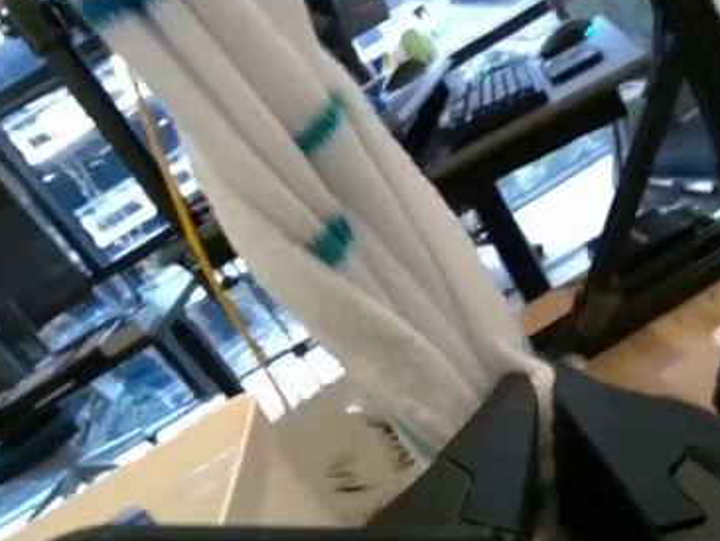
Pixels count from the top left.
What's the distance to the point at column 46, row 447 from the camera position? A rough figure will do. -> Roughly 315 centimeters.
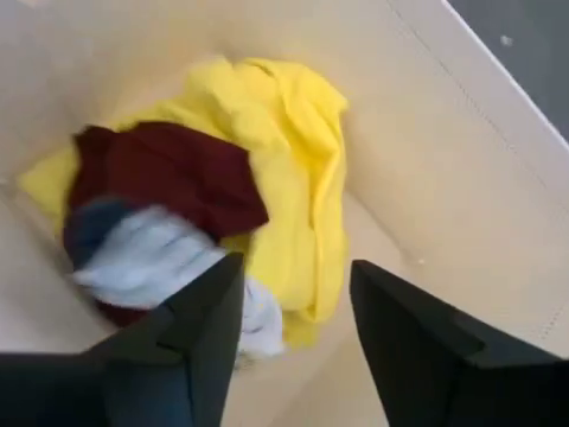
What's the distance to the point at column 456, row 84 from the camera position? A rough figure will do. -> Roughly 26 centimeters.
